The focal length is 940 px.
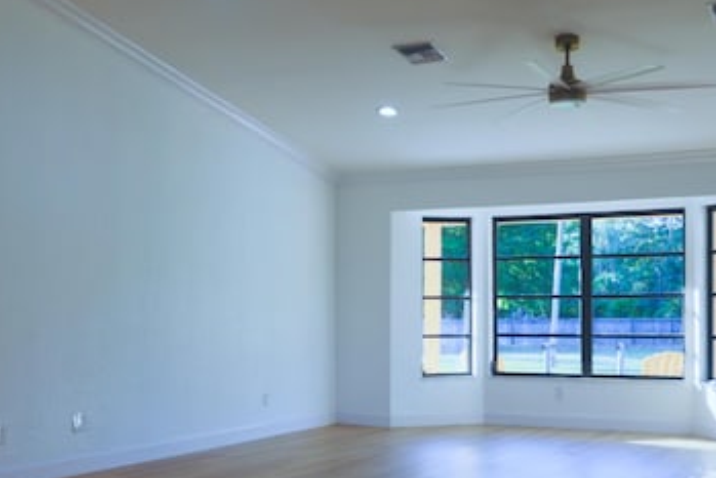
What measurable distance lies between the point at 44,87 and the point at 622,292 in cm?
620

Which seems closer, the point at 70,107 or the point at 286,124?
the point at 70,107

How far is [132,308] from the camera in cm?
703

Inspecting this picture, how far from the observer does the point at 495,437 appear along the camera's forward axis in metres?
8.82

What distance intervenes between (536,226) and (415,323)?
1687mm

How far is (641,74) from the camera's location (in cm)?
671

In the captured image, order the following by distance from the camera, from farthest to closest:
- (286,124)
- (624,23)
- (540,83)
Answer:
(286,124), (540,83), (624,23)

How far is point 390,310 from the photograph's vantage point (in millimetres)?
9793

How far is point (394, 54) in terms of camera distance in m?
6.90

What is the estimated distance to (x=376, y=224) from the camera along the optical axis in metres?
10.0

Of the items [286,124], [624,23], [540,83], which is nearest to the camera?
[624,23]

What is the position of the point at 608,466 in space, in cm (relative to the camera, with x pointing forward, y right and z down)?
(711, 190, 173)

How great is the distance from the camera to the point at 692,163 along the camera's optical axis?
8.82 m

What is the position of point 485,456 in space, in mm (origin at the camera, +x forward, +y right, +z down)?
(7618, 1039, 1781)

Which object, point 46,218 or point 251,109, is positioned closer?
point 46,218

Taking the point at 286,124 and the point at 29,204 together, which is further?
the point at 286,124

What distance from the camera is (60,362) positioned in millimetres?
6326

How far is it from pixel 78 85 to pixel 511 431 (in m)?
5.34

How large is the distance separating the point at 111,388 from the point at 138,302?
0.71 m

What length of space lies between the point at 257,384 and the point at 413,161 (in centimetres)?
276

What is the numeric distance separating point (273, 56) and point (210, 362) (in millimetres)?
2619

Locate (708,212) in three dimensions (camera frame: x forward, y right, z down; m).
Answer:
(9.52, 3.46, -0.25)

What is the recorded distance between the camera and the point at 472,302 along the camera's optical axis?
405 inches
